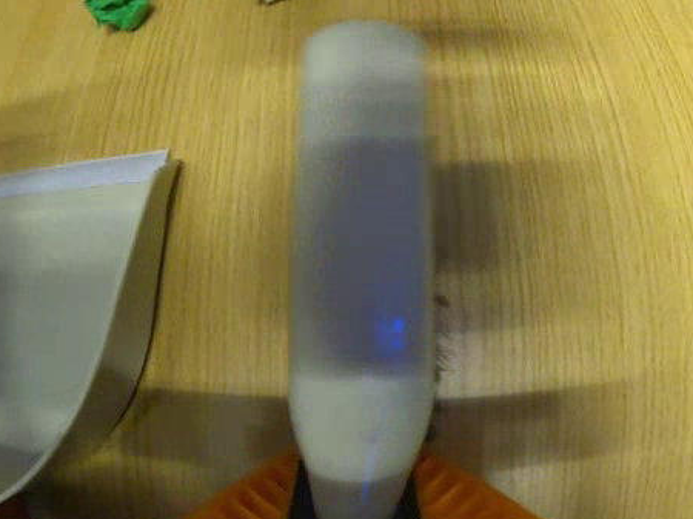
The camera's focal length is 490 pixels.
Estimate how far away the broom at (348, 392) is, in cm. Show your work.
Actual span ≈ 3.5 cm
Endpoints: (290, 392), (435, 392)
Apparent span = 435 - 290 = 145 px
Distance = focal length * actual span / apparent span = 490 * 3.5 / 145 = 11.8 cm
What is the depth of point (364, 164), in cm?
12.1
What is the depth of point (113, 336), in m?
0.136
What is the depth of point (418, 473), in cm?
12.2
